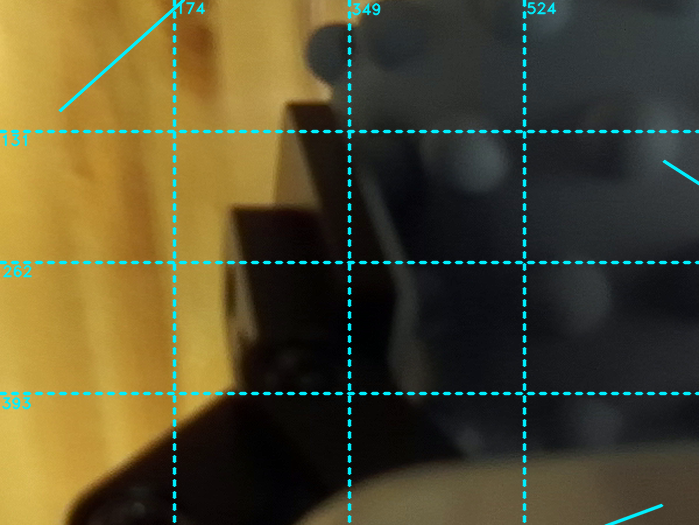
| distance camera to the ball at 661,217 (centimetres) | 14.1 |
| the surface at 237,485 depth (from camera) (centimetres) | 10.4 |
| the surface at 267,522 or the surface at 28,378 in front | surface at 267,522 |
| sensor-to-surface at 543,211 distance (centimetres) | 14.1 |
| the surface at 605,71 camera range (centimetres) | 14.4 |
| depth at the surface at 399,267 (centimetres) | 11.9 |
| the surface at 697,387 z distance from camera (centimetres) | 14.3 |
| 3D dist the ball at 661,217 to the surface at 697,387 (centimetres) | 1.8 |
